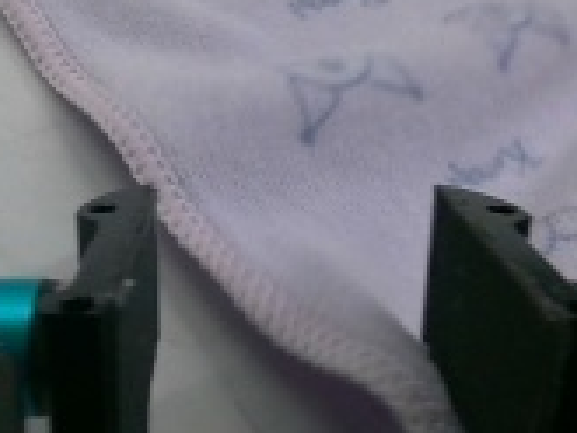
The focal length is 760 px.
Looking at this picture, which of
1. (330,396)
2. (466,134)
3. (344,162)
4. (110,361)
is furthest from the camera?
(466,134)

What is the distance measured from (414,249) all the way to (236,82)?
4.4 cm

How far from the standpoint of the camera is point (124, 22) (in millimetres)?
144

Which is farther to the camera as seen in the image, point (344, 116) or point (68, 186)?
point (344, 116)

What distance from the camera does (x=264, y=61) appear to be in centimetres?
15.0

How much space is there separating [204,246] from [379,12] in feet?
0.32

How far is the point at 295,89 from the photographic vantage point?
5.55 inches

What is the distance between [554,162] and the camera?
0.578ft

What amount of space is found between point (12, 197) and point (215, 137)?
3.5cm

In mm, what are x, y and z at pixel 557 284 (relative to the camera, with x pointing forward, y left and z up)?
(79, -27, -7)

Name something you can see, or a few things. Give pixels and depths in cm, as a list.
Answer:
- cloth [529, 5]: 20.0 cm

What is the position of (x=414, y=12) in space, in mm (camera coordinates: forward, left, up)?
(187, -30, 50)

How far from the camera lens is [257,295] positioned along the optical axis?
0.339ft

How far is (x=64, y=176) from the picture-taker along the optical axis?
126 millimetres

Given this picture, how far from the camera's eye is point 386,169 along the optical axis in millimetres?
151

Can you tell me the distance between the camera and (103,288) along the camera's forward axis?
0.235 feet

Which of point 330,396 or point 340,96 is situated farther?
point 340,96

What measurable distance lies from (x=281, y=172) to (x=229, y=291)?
0.03m
